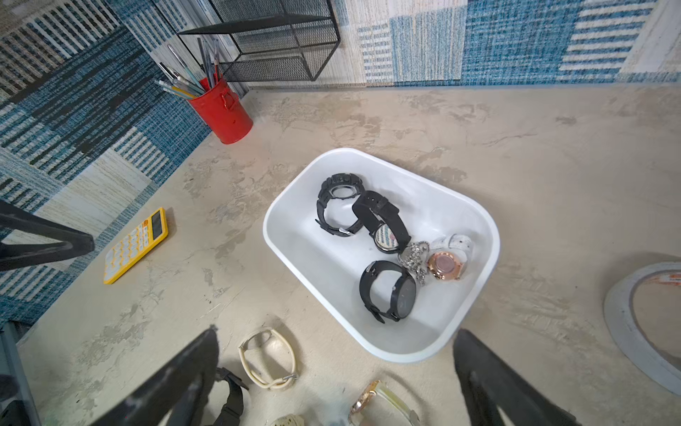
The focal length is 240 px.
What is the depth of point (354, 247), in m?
0.326
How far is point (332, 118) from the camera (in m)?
0.512
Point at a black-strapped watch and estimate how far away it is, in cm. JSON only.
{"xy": [403, 296], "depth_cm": 24.3}
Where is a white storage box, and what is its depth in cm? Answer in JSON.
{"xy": [327, 261], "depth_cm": 32.8}
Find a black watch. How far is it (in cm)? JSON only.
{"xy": [388, 233], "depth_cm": 29.8}
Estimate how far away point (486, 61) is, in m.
0.418
